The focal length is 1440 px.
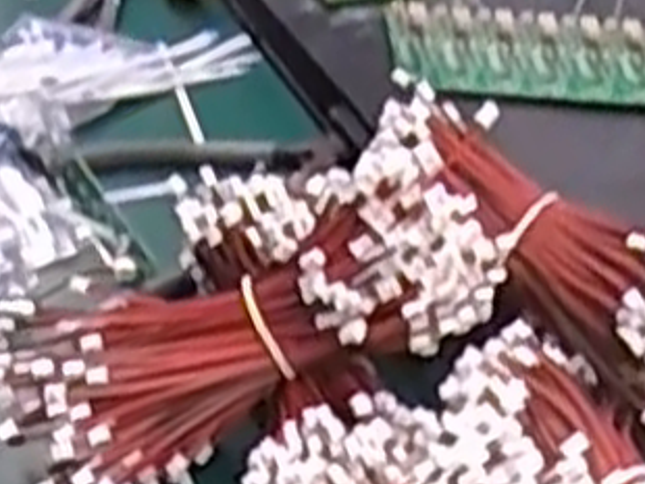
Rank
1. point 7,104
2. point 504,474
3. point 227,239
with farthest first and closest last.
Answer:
1. point 7,104
2. point 227,239
3. point 504,474

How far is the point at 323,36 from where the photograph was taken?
0.718 metres

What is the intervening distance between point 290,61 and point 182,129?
65 millimetres

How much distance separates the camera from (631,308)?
488 mm

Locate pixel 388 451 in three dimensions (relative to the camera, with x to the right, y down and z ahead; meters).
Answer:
(0.022, 0.069, 0.472)

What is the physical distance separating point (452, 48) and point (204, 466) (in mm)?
274

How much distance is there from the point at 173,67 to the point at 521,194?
250 mm

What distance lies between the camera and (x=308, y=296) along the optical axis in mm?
474

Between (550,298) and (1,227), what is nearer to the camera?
(550,298)

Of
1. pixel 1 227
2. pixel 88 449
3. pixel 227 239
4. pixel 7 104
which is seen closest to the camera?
pixel 88 449

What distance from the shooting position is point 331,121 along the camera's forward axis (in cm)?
65.9

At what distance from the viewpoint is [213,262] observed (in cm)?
53.7

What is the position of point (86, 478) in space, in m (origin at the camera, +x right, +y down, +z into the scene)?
(-0.079, 0.079, 0.478)

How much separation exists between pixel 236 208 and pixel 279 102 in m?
0.176

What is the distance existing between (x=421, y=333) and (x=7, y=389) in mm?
143

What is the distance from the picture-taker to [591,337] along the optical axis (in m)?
0.505

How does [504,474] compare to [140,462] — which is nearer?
[504,474]

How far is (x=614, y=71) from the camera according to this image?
2.279ft

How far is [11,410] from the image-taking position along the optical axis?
19.27 inches

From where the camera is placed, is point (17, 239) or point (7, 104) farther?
point (7, 104)

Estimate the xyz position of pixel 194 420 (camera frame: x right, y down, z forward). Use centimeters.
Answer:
(-4.4, 6.1, 49.0)

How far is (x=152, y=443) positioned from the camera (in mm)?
482

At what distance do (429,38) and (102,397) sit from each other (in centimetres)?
28.6
